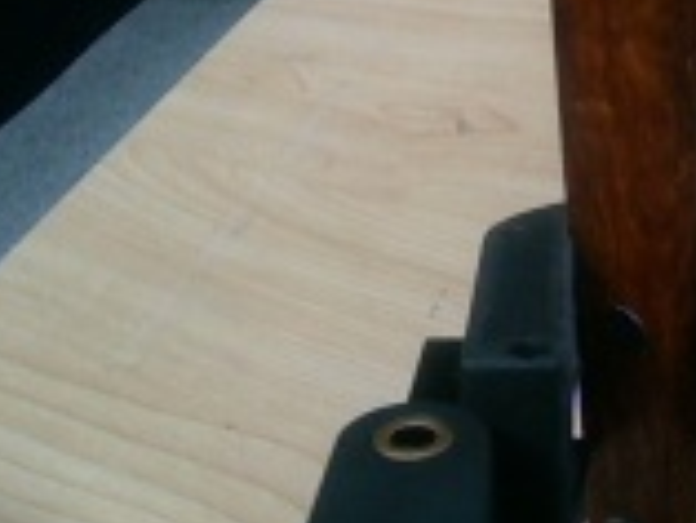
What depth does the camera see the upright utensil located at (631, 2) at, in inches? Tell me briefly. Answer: Measured from the camera, the upright utensil located at (631, 2) is 2.7 inches away.
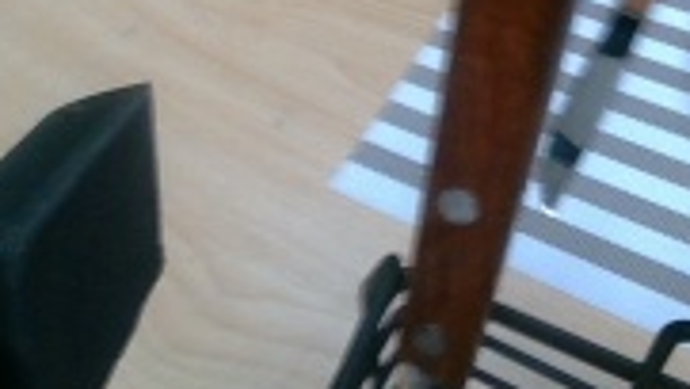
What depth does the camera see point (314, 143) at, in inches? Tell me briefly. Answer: Measured from the camera, point (314, 143) is 12.8 inches away.
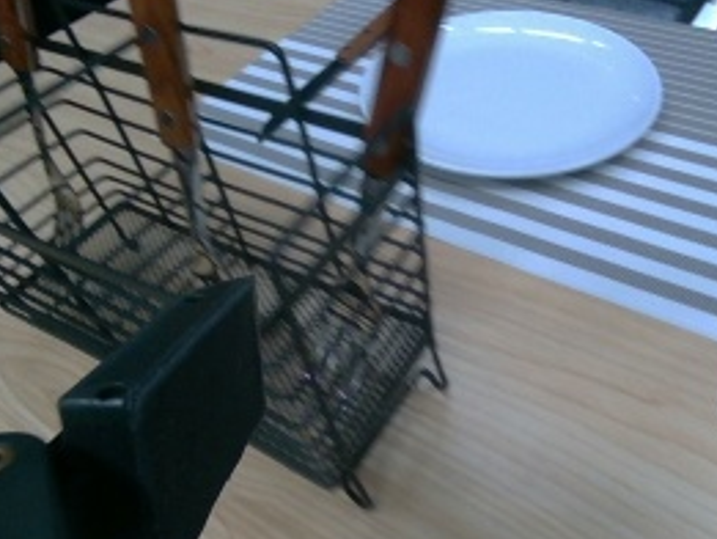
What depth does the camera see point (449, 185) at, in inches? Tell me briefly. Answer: Measured from the camera, point (449, 185) is 14.3 inches away.
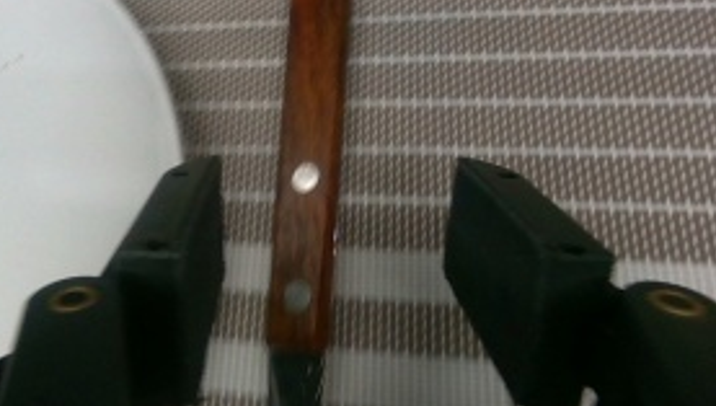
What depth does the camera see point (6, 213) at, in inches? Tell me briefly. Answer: Measured from the camera, point (6, 213) is 5.4 inches away.
